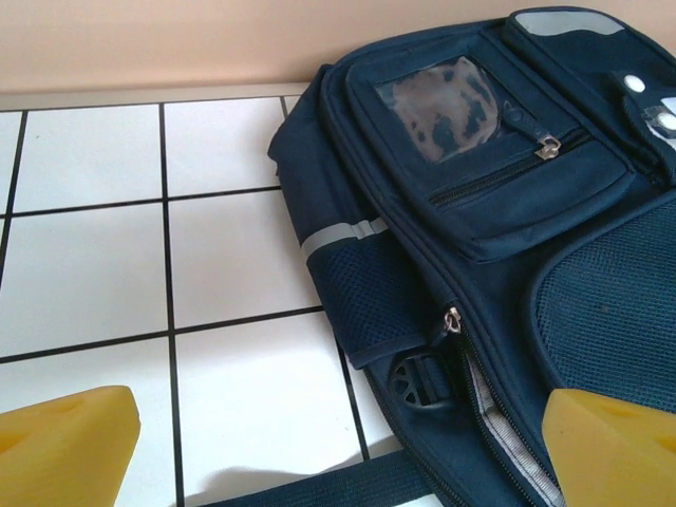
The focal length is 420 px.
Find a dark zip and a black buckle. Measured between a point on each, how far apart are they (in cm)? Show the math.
Dark zip: at (578, 136), depth ≈ 25.8 cm
Black buckle: at (418, 382), depth ≈ 21.8 cm
Difference in the image plane ≈ 17.7 cm
Depth difference = 25.8 − 21.8 = 4.0 cm
Straight-line distance = √(difference in the image plane² + depth difference²) = √(17.7² + 4.0²) = 18.1 cm
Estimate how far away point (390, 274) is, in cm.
23.2
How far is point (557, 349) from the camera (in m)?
0.19
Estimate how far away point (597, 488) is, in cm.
7.7
